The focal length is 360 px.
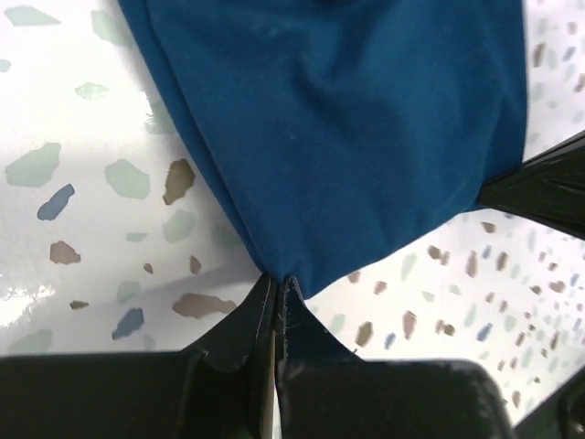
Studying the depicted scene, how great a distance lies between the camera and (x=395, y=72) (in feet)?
0.603

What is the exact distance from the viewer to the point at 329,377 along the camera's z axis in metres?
0.032

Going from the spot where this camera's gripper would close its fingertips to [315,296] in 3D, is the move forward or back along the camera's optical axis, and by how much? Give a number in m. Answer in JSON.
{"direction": "forward", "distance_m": 0.053}

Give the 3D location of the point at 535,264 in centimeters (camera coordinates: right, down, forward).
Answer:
(21.3, 3.8, 31.7)

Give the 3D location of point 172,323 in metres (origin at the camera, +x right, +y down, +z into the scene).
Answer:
(-0.058, 0.046, 0.163)

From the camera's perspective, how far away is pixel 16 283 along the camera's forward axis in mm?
131

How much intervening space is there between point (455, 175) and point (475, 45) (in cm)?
7.6

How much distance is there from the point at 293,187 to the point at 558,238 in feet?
0.970

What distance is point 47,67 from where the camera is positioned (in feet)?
0.414

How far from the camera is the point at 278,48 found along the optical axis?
0.158 m

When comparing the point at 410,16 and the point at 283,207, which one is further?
the point at 410,16

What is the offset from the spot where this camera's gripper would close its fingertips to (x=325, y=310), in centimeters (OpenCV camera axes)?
(2.4, 2.6, 5.7)

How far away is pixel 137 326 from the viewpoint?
155mm

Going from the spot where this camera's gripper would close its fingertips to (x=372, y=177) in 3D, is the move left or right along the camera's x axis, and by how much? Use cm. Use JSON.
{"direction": "right", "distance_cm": 4.6}

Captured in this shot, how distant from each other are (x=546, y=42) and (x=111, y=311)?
348 millimetres

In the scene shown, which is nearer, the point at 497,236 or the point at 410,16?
the point at 410,16

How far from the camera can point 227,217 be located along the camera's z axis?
168 millimetres

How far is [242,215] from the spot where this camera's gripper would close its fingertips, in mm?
34

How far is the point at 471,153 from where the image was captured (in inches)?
8.26

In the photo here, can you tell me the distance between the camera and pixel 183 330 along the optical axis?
166 mm

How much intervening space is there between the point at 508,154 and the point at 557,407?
0.329m

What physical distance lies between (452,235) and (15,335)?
249mm

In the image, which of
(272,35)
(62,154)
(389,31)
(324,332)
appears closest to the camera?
(324,332)

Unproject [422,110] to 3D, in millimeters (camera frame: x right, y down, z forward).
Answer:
(68, -61, 193)

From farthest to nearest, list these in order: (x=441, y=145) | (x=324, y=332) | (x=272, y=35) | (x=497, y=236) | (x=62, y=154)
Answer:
(x=497, y=236)
(x=441, y=145)
(x=272, y=35)
(x=62, y=154)
(x=324, y=332)

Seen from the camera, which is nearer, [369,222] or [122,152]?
[122,152]

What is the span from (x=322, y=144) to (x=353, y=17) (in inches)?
2.52
